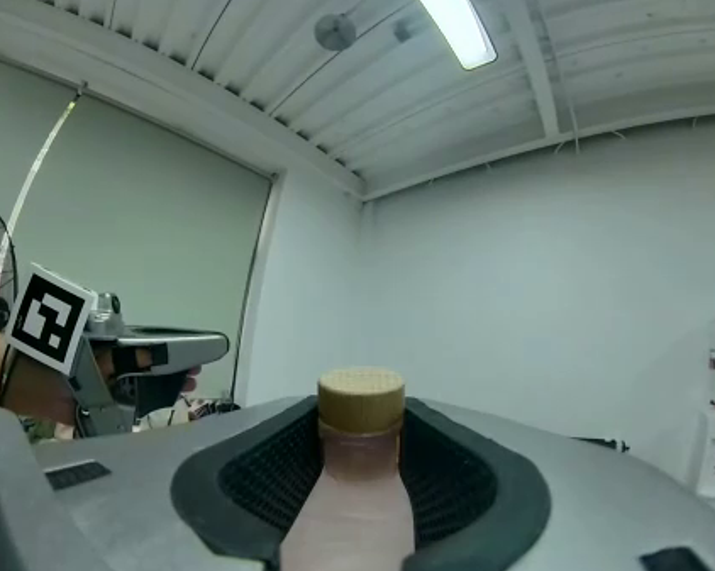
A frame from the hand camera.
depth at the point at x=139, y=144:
1.46 m
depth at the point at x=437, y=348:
1.97 m
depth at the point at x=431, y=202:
2.32 m
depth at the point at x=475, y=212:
1.99 m
